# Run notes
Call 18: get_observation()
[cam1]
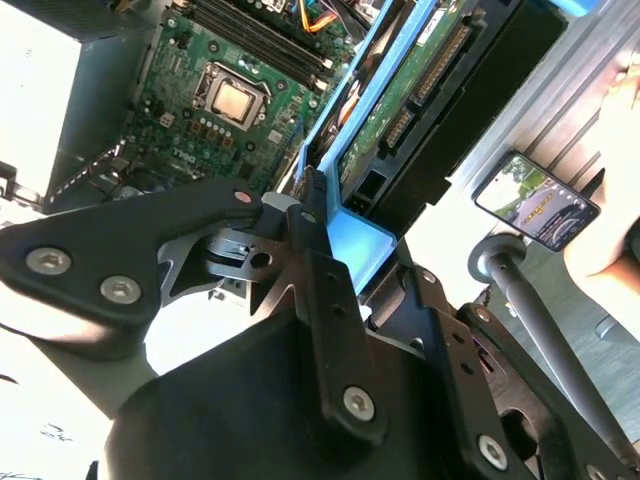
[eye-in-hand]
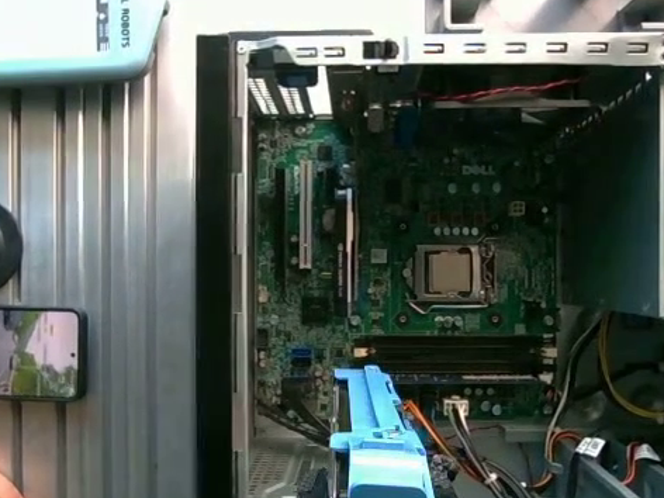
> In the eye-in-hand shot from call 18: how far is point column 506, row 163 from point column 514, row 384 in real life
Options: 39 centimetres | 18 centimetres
18 centimetres
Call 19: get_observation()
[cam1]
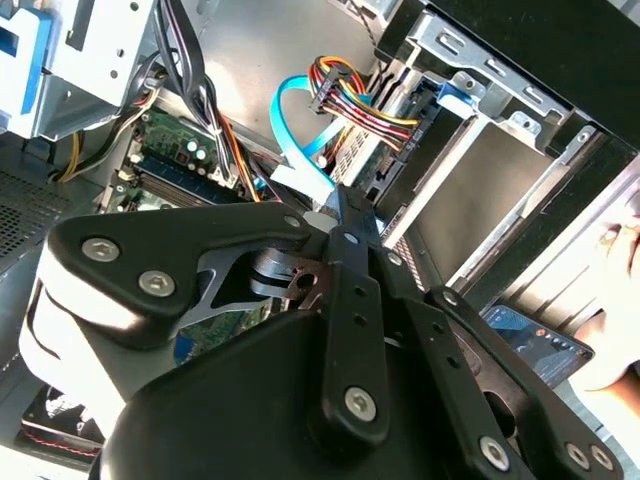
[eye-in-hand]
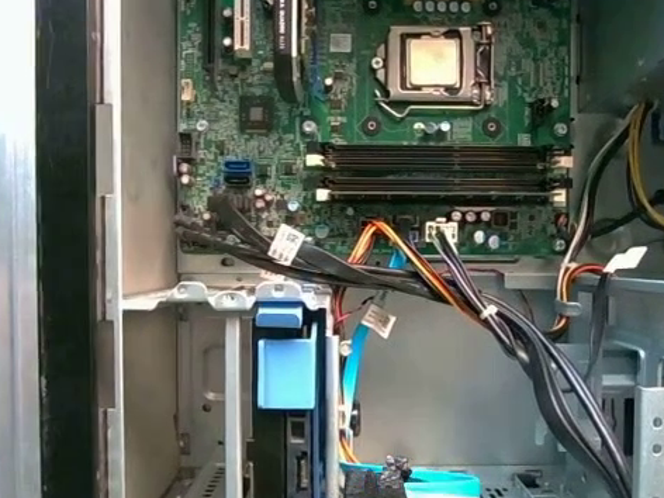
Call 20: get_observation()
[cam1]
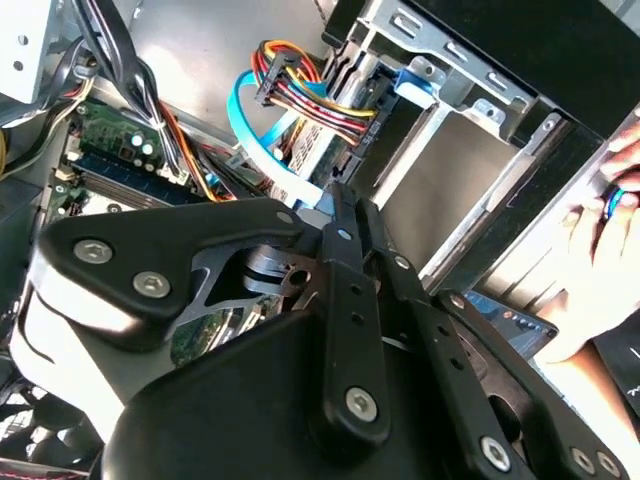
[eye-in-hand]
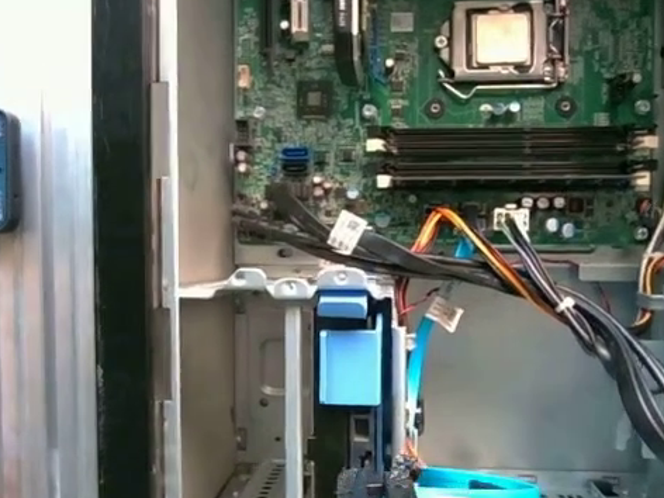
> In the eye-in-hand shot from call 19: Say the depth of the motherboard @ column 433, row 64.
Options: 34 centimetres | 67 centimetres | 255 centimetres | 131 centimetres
34 centimetres
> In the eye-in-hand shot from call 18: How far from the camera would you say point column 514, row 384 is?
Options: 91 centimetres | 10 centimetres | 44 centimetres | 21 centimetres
44 centimetres
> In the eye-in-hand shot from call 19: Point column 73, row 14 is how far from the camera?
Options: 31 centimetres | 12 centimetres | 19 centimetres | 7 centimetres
19 centimetres
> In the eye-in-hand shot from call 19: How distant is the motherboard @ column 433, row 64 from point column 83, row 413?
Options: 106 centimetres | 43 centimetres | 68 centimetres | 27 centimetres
27 centimetres
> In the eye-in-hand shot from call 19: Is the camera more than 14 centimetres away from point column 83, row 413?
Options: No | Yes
Yes
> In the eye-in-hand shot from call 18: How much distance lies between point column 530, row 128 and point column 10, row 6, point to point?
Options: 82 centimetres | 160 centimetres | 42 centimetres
42 centimetres
